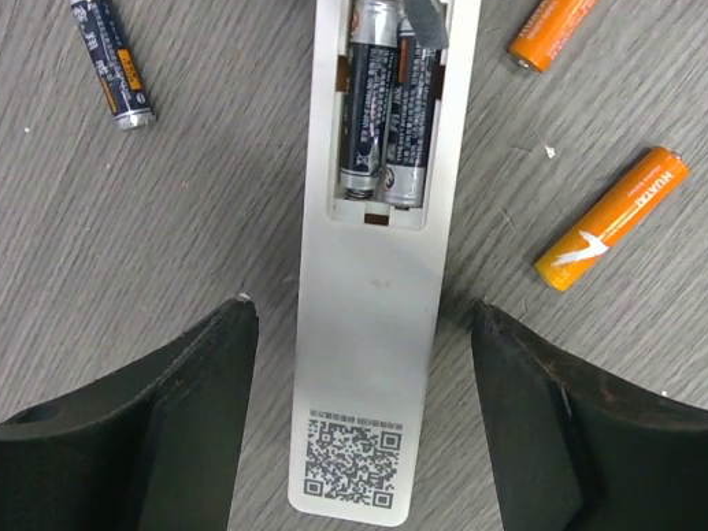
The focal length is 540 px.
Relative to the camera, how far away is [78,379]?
179mm

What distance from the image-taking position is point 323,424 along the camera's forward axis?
0.15 metres

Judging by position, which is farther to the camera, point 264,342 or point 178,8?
point 264,342

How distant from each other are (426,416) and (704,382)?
3.13 inches

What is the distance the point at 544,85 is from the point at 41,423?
12.4 cm

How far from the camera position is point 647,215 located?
136 mm

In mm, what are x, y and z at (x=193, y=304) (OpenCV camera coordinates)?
(-48, 12, 164)

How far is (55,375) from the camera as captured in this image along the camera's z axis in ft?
0.59

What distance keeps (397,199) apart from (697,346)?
9.4cm

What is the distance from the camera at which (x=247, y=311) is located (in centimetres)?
13.9

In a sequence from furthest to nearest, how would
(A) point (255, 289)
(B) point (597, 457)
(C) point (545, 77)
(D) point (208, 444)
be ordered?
(A) point (255, 289) → (C) point (545, 77) → (D) point (208, 444) → (B) point (597, 457)

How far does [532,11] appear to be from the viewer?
12.6cm

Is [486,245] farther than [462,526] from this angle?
No

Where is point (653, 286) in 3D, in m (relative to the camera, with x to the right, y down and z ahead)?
(0.081, 0.006, 0.141)

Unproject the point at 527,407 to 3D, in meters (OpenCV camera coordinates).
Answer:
(0.032, 0.026, 0.097)

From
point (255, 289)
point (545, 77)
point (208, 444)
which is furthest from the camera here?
point (255, 289)

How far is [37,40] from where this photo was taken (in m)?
0.15

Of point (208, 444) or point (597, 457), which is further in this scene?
point (208, 444)

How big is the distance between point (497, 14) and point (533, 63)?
0.63 inches

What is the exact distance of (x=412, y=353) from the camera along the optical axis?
13.9cm

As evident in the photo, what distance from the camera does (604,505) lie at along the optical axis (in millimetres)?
66

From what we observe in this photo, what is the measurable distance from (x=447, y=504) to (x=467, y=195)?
0.10m

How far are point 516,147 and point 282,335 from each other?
0.09m
